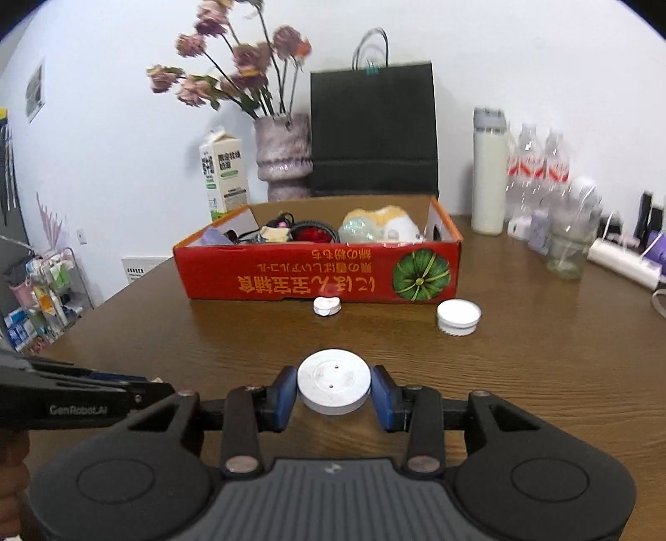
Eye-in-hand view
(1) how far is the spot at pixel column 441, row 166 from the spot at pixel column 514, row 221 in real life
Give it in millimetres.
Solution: about 211 millimeters
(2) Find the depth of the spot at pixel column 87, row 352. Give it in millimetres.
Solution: about 276 millimeters
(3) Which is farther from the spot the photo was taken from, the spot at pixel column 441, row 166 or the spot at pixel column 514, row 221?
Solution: the spot at pixel column 441, row 166
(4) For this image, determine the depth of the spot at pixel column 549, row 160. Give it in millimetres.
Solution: about 481 millimeters
